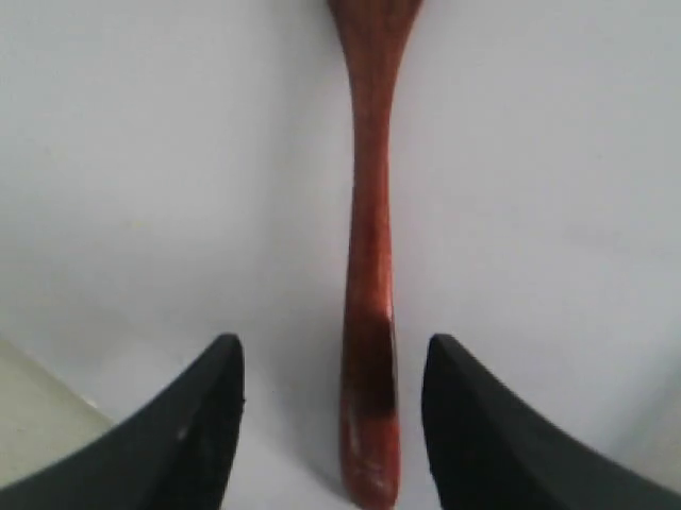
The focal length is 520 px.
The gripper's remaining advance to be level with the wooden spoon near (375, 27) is 3 centimeters.
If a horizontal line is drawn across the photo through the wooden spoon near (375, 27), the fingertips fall below it.
